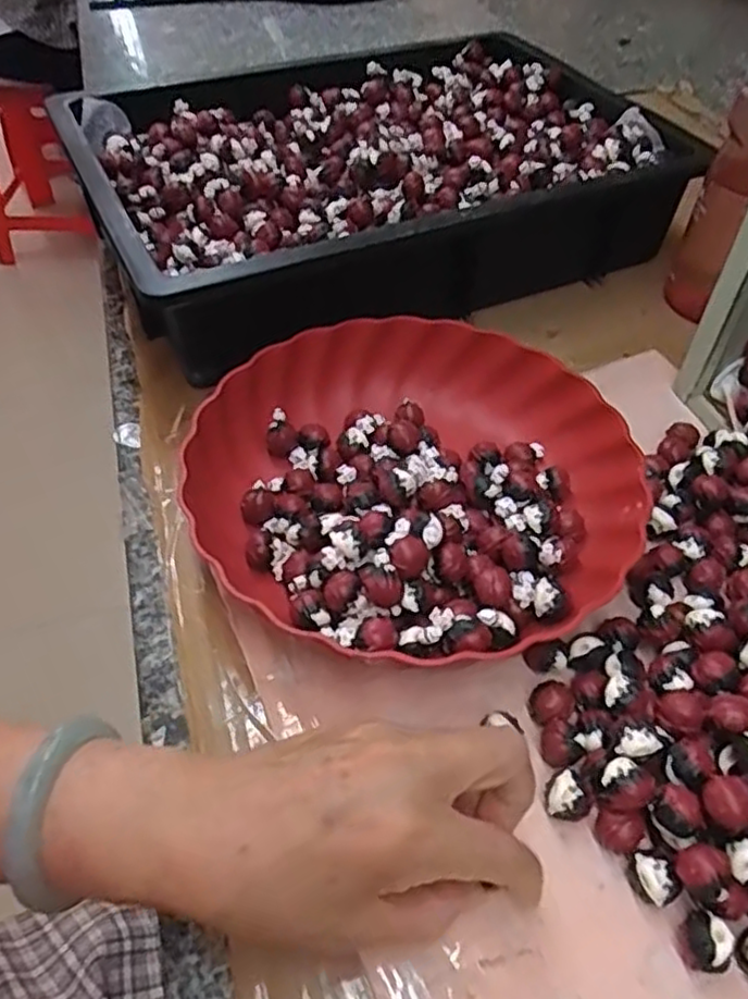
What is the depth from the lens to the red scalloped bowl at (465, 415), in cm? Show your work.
Edges: (181, 492), (649, 492)
True size across the view ≈ 26.5 cm
Apparent size = 649 − 181 = 468 px
Focal length ≈ 730 px
Distance = focal length × true size / apparent size = 730 × 26.5 / 468 = 41.3 cm
